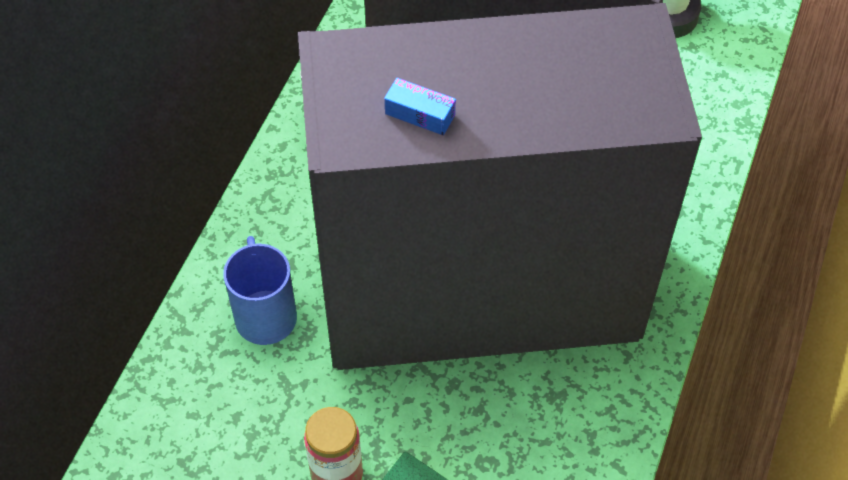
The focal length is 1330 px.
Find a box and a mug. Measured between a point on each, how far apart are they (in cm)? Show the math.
Box: pixel (420, 106), depth ≈ 131.8 cm
Mug: pixel (258, 281), depth ≈ 170.0 cm
Difference in the image plane ≈ 28.0 cm
Depth difference = 170.0 - 131.8 = 38.2 cm
Straight-line distance = √(difference in the image plane² + depth difference²) = √(28.0² + 38.2²) = 47.4 cm
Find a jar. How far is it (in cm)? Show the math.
Location: (333, 445)
Opposite edges: (305, 446), (359, 442)
Size in the image = √((359 - 305)² + (446 - 442)²) = 54 px
Actual size ≈ 6.0 cm
Depth = focal length · actual size / size in the image = 1330 · 6.0 / 54 = 147.8 cm
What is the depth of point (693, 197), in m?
1.807
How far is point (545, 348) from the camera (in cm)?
167.5
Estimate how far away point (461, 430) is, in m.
1.620
